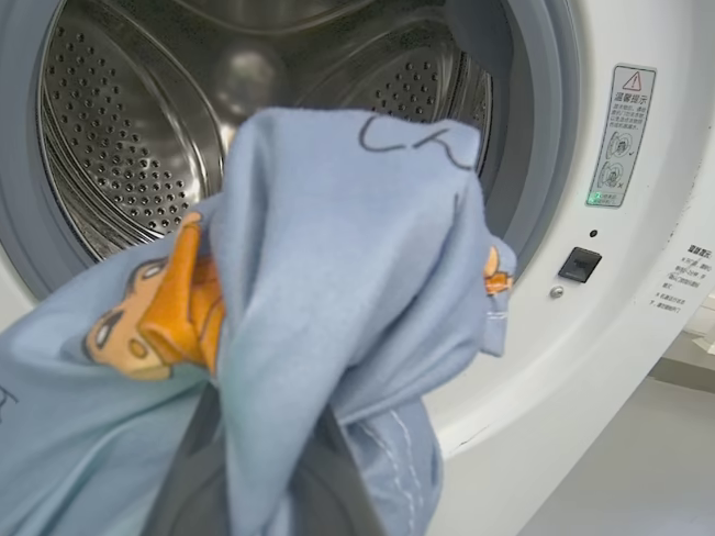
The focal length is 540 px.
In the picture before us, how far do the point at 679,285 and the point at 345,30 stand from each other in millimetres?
374

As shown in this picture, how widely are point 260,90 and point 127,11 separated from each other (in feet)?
0.49

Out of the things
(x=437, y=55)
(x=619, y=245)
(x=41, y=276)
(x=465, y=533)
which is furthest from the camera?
(x=437, y=55)

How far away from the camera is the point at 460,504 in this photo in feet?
1.43

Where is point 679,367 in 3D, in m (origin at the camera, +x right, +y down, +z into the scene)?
(0.785, 0.246, 1.427)

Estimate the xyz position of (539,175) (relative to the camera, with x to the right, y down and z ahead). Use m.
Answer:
(0.102, -0.052, 0.321)

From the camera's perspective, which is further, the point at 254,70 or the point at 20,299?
the point at 254,70

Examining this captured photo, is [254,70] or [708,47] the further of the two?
[254,70]

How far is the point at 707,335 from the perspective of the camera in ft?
5.14

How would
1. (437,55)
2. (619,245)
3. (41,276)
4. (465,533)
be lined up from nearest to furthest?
(41,276), (619,245), (465,533), (437,55)

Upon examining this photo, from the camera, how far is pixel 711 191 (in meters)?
0.33

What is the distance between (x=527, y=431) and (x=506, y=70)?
0.25 m

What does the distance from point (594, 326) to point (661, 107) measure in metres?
0.14

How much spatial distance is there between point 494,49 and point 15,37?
0.24 m

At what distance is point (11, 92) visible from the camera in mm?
230

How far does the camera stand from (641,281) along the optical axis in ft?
1.18

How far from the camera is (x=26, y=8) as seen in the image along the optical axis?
215 millimetres

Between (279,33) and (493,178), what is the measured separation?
0.29 meters

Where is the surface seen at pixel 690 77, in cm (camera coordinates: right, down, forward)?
(17.5, -10.1, 30.7)

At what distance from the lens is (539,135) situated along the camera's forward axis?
30.8cm

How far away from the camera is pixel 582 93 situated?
0.30 meters

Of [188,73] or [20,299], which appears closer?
[20,299]

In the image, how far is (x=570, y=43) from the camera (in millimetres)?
284
